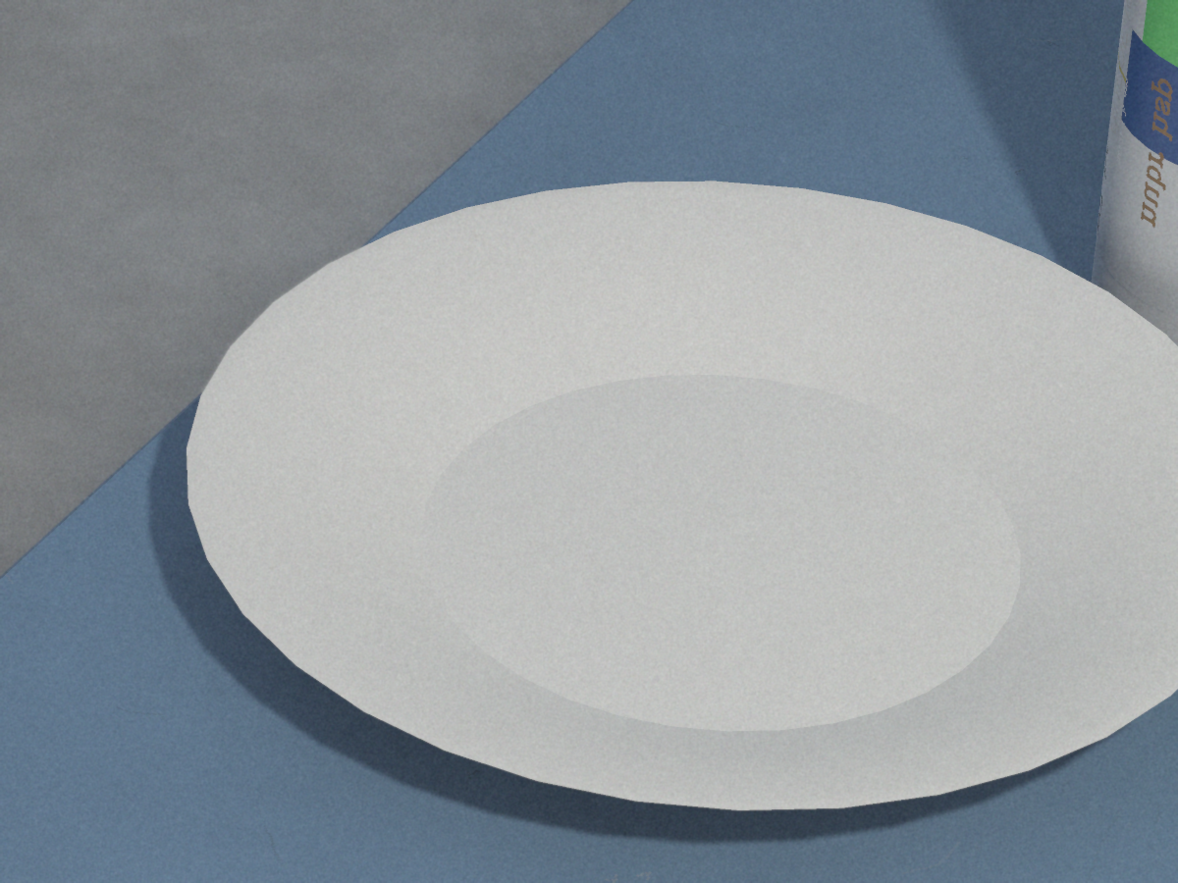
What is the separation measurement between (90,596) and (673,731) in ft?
0.313

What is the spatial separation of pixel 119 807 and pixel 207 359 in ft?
4.981

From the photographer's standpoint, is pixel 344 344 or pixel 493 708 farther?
pixel 344 344

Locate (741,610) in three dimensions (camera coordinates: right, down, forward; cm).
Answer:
(2.3, 2.6, 75.2)

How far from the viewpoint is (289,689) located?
738mm

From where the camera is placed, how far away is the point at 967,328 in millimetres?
803

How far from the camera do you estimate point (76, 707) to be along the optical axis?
2.402ft

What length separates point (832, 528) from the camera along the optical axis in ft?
2.529

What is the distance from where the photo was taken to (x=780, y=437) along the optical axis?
0.790m

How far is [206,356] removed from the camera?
222.7cm

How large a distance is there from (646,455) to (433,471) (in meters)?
0.034

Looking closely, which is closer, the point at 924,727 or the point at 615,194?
the point at 924,727

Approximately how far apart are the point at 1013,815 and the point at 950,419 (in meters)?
0.093

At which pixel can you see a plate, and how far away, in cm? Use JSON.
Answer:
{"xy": [706, 494], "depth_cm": 77.7}

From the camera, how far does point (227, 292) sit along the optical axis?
227.1 centimetres

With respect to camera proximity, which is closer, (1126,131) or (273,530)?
(273,530)

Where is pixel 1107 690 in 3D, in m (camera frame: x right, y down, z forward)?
(0.076, 0.036, 0.720)

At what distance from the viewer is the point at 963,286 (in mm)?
808
